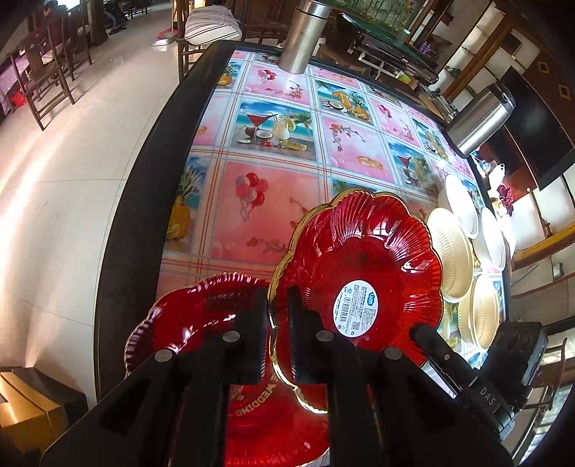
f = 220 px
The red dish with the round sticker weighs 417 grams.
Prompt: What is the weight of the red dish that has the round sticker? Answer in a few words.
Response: 417 grams

Prompt: 50 centimetres — is the point at <267, 165> closer than that to the camera?
Response: yep

Prompt: Give me the range from the camera to the dark-edged table seen at <143, 179>. Tell me briefly.
Response: Roughly 23.7 centimetres from the viewpoint.

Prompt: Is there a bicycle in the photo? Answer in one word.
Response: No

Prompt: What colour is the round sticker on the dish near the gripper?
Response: The round sticker is white.

Prompt: Check whether the distance from the camera to the patterned tablecloth seen at <272, 143> is below 46 centimetres.
Response: yep

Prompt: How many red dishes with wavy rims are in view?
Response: Two red dishes

Prompt: Between the patterned tablecloth seen at <272, 143> and the dark-edged table seen at <143, 179>, how far is it? Tell me briefly.
Response: About 18.5 centimetres.

